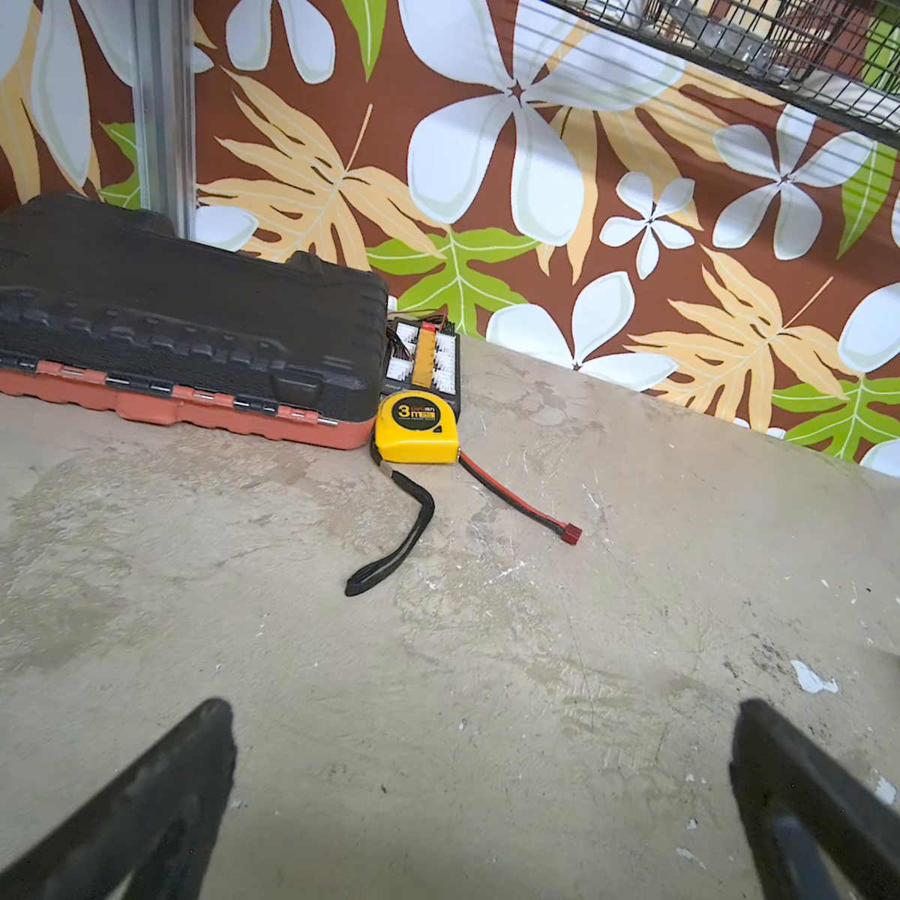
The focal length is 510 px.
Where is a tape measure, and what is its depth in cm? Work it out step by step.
Position in the image: (413, 420)
Edge pixels: (376, 427), (457, 427)
Apparent size = 457 − 376 = 81 px
True size ≈ 5.6 cm
Distance = focal length × true size / apparent size = 510 × 5.6 / 81 = 35.3 cm
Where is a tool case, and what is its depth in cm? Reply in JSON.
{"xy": [63, 304], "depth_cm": 28.2}
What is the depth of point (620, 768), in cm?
23.6
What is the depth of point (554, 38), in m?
0.46
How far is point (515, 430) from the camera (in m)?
0.44
